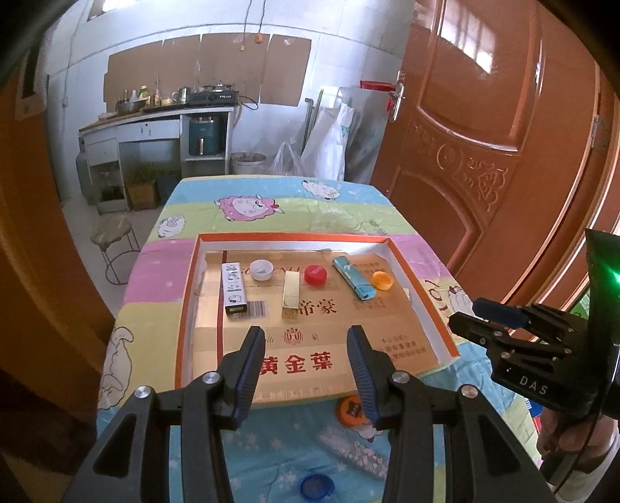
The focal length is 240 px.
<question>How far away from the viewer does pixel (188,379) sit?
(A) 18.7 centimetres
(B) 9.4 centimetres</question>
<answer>A</answer>
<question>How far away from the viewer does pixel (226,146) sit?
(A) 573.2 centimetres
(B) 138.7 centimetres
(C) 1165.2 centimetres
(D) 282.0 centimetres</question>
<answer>B</answer>
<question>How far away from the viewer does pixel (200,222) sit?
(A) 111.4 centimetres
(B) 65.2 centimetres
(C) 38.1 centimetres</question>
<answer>C</answer>
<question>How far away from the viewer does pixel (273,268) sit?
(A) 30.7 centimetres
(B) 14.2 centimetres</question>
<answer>A</answer>
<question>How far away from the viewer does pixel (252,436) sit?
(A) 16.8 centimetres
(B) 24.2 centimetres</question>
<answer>A</answer>
